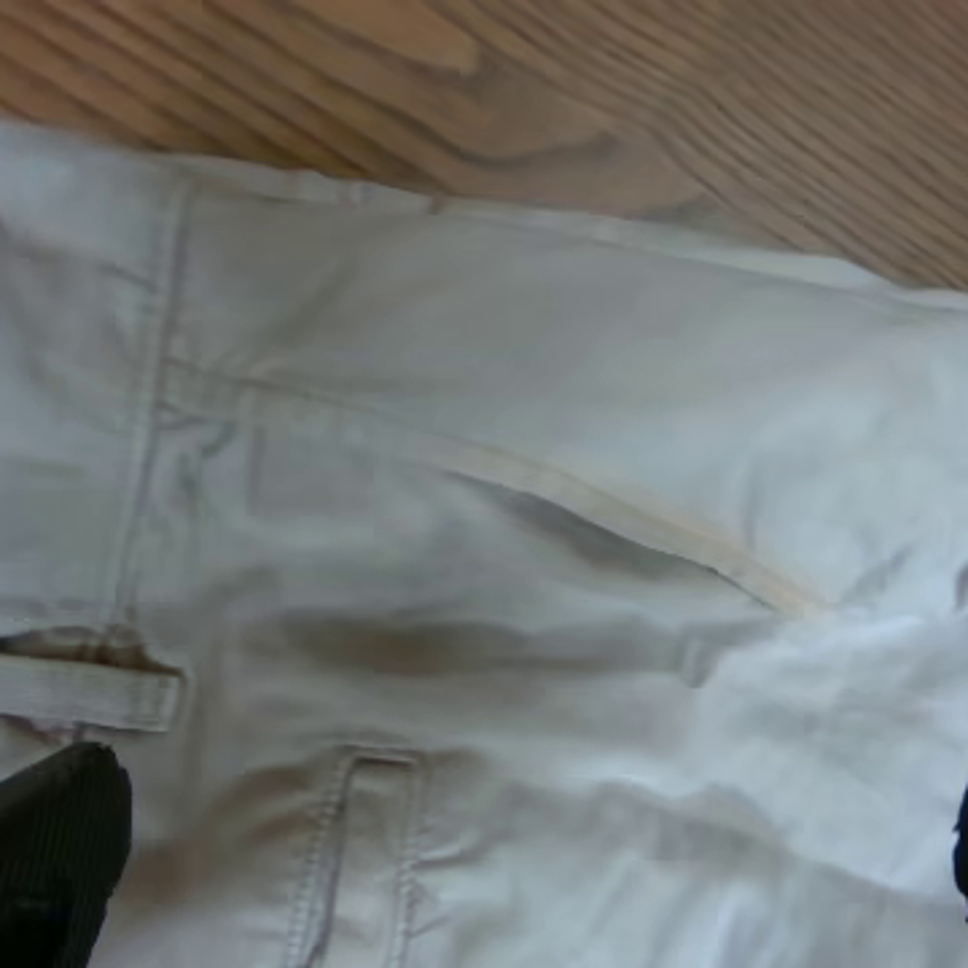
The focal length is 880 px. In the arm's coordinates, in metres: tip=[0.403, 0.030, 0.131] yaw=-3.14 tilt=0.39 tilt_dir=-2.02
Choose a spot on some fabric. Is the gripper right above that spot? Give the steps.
Fabric: pixel (549, 547)
Spot straight below the gripper: (452, 564)
Error right in the image ≈ 0.025 m
Error up in the image ≈ 0.004 m
Image right, in the arm's axes = (cos(yaw), sin(yaw)) = (cos(-3.14), sin(-3.14)) = (-1.000, -0.002)
Image up, in the arm's axes = (-sin(yaw), cos(yaw)) = (0.002, -1.000)
Move = error right × image right + error up × image up = 0.025 × (-1.000, -0.002) + 0.004 × (0.002, -1.000) = (-0.025, -0.004) m
Goal = tip + move = (0.403, 0.030) + (-0.025, -0.004) = (0.378, 0.026) m
Distance to move = √((-0.025)² + (-0.004)²) = 0.025 m
Lined up (within 0.02 m)? 0.025 ≥ 0.02, so no
